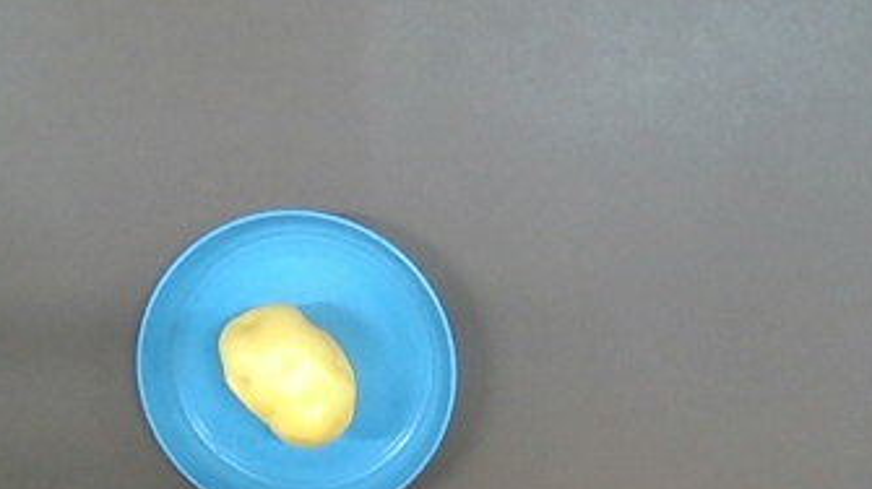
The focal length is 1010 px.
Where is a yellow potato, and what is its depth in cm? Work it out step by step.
Location: (287, 373)
Opposite edges: (234, 317), (344, 427)
Size in pixels = √((344 - 234)² + (427 - 317)²) = 156 px
Real size ≈ 9.1 cm
Depth = focal length · real size / size in pixels = 1010 · 9.1 / 156 = 58.9 cm
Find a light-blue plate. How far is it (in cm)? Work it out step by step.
Location: (324, 264)
Opposite edges: (139, 368), (456, 368)
Size in pixels = 456 - 139 = 317 px
Real size ≈ 19.6 cm
Depth = focal length · real size / size in pixels = 1010 · 19.6 / 317 = 62.4 cm
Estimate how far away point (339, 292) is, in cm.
62.1
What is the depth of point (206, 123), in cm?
61.2
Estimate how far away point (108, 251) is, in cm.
62.9
